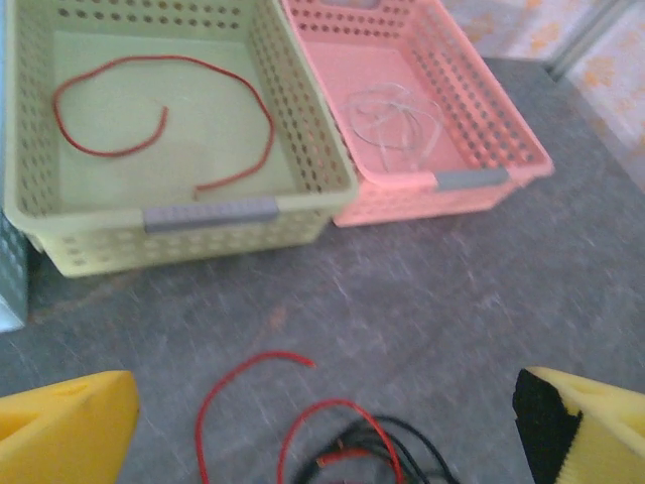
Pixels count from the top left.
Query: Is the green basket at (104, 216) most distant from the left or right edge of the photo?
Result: right
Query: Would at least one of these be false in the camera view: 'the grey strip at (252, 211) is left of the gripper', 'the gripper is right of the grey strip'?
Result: no
